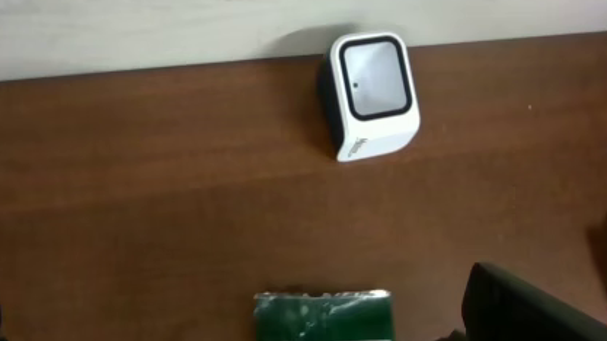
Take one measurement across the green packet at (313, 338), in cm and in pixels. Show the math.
Physical span ≈ 13.8 cm
Edges: (257, 340), (394, 337)
Span in the image = sqrt((394 - 257)^2 + (340 - 337)^2) = 137 px
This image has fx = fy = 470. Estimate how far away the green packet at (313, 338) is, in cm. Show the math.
Depth = focal length * physical span / span in the image = 470 * 13.8 / 137 = 47.3 cm
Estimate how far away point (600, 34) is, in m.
0.673
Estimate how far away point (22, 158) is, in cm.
49.6
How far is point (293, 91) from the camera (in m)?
0.569
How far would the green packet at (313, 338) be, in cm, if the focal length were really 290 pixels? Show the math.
Depth = focal length * physical span / span in the image = 290 * 13.8 / 137 = 29.2 cm
